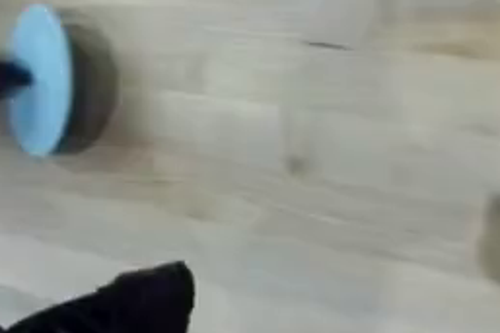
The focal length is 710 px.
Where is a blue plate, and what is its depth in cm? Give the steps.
Position in the image: (39, 111)
Endpoints: (41, 6), (41, 156)
Span in the image = 156 − 6 = 150 px
Actual span ≈ 11.4 cm
Distance = focal length × actual span ÷ span in the image = 710 × 11.4 ÷ 150 = 54.0 cm
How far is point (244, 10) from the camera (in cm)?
50.6
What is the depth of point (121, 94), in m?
0.550
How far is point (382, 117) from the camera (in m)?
0.474
